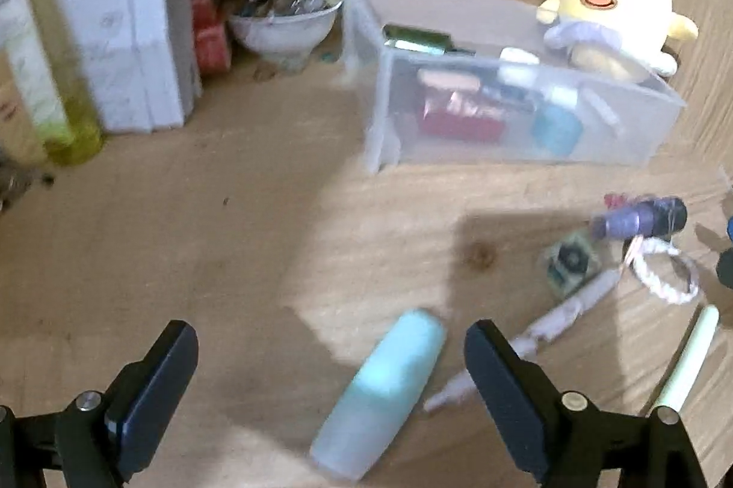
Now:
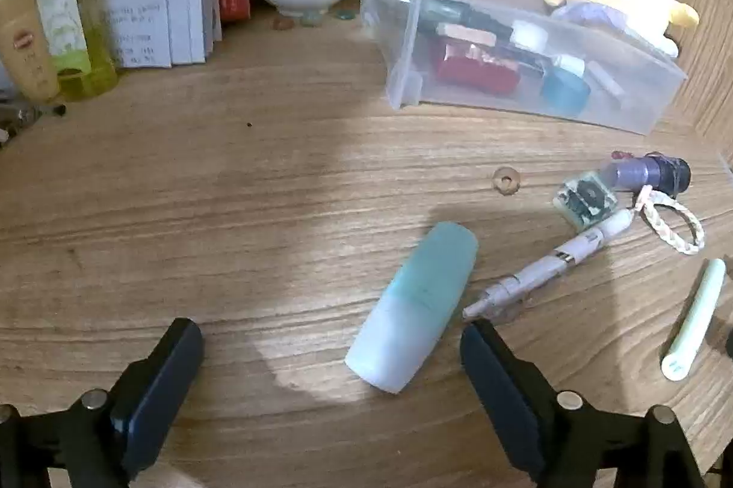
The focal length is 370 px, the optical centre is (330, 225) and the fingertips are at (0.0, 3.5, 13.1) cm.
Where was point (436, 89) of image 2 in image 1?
[417, 144]
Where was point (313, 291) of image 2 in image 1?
[285, 382]
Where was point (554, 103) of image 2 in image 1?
[544, 144]
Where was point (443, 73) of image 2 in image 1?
[424, 127]
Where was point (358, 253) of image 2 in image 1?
[328, 344]
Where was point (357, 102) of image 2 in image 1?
[335, 166]
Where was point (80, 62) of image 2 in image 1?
[61, 135]
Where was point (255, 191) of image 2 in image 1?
[232, 277]
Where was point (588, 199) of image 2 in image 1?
[570, 265]
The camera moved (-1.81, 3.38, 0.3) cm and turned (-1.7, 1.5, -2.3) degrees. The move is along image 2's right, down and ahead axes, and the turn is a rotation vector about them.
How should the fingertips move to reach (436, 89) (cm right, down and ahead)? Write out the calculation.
Match in image 1: (417, 144)
Lens distortion: too large to triangulate
Depth: about 21.0 cm
Right of the camera: about 6.5 cm
Down from the camera: about -8.4 cm
From the fingertips = (right, down, depth) - fingertips = (6.5, -8.4, 21.0) - (0.0, 3.5, 13.1) = (6.5, -11.9, 7.9) cm
Would closing now pinch that exact spot? no
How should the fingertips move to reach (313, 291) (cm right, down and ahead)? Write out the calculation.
Match in image 1: (285, 382)
Lens distortion: too large to triangulate
Depth: about 13.6 cm
Right of the camera = (x - centre x) * depth / focal length = (313 - 330) * 13.6 / 370 = -0.6 cm
Down from the camera = (y - centre y) * depth / focal length = (291 - 225) * 13.6 / 370 = 2.4 cm
From the fingertips = (right, down, depth) - fingertips = (-0.6, 2.4, 13.6) - (0.0, 3.5, 13.1) = (-0.6, -1.1, 0.5) cm
Would closing now pinch that exact spot? maybe
